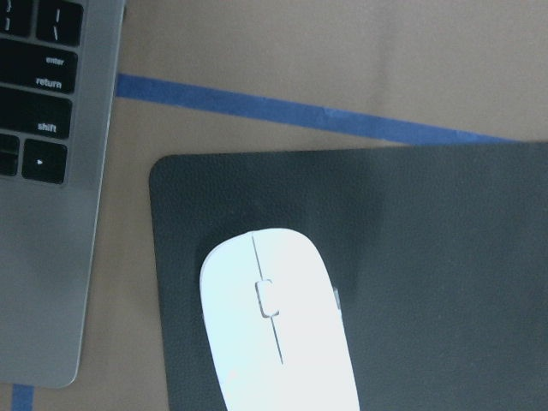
In the real scene, the spot at (532, 287) and the spot at (213, 134) are separated by 0.178 metres, point to point.
In camera coordinates, the spot at (493, 330) has a depth of 0.206 metres.
The spot at (371, 59) has a depth from the camera of 0.180 metres.
